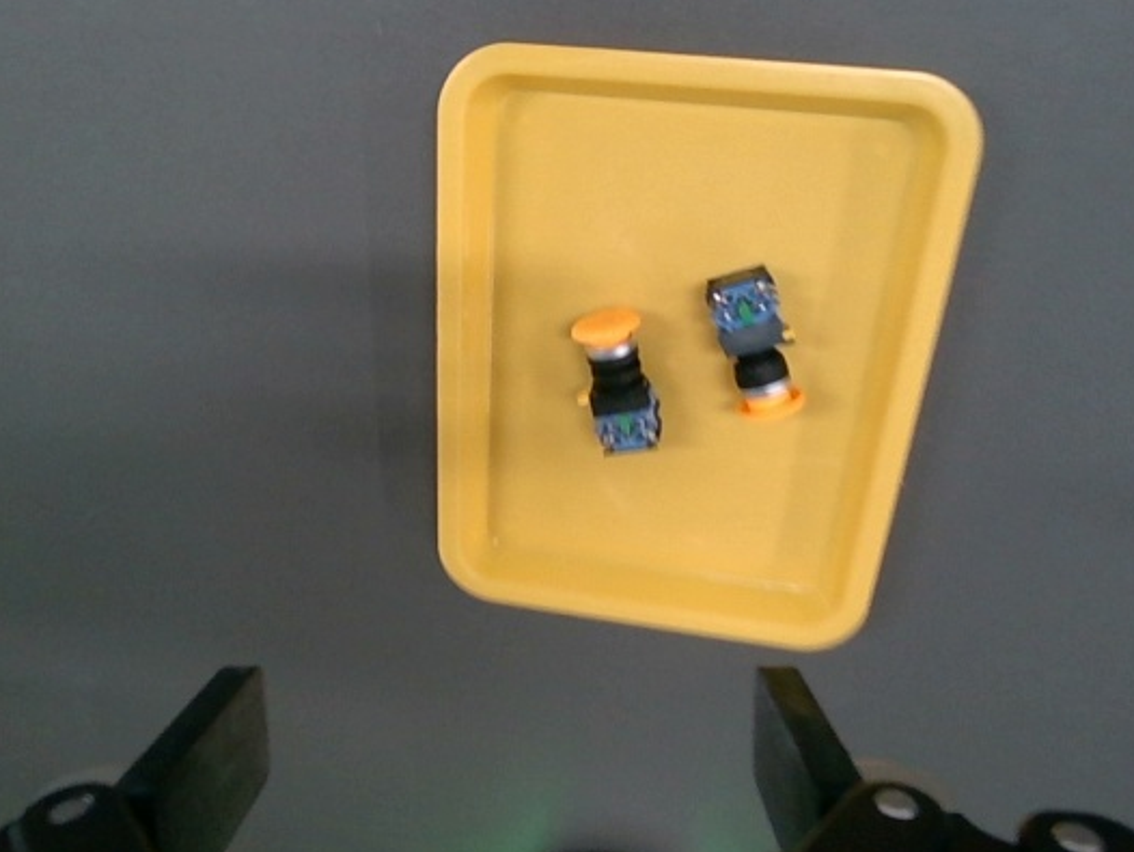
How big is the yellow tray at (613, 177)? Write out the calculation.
Physical size ≈ 33.5 cm
Edge pixels: (671, 628), (715, 58)
Apparent size = √((715 - 671)² + (628 - 58)²) = 572 px
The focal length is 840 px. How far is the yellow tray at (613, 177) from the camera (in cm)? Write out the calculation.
Distance from the camera = focal length · physical size / apparent size = 840 · 33.5 / 572 = 49.2 cm
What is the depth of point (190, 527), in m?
0.61
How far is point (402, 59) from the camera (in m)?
0.45
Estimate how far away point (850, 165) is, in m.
0.43
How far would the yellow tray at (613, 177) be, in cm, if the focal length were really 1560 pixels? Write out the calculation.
Distance from the camera = focal length · physical size / apparent size = 1560 · 33.5 / 572 = 91.4 cm
